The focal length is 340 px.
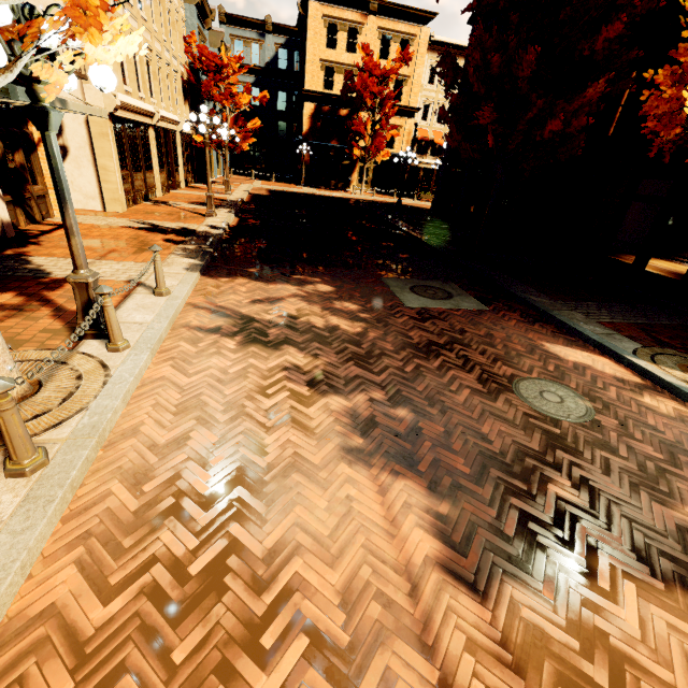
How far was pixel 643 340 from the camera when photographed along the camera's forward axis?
697 centimetres

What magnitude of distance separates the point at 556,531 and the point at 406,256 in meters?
10.1

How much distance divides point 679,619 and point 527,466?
144cm

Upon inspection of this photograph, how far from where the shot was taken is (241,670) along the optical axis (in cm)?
196

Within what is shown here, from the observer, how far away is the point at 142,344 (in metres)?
4.64

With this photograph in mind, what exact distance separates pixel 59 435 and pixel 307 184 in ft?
120

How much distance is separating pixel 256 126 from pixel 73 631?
27509mm

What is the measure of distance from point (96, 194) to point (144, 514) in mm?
13660

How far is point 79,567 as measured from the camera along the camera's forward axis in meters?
2.34

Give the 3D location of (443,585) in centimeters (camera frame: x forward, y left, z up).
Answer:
(249, -72, -175)

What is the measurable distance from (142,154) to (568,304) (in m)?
17.0

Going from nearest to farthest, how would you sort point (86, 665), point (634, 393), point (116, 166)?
point (86, 665) → point (634, 393) → point (116, 166)

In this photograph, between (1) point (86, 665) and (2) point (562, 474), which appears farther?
(2) point (562, 474)

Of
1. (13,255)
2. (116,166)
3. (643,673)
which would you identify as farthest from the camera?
(116,166)

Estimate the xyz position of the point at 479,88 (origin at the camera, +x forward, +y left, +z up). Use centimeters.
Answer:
(945, -374, 702)

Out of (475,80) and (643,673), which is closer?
(643,673)

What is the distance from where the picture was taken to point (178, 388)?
414cm

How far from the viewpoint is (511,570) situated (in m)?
2.64

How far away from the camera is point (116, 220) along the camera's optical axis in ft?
36.5

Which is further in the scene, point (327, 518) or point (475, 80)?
point (475, 80)

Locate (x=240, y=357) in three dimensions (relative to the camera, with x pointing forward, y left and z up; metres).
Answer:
(4.92, 1.48, -0.19)

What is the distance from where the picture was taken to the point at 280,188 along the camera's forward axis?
29484 millimetres

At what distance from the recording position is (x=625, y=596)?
2562 millimetres
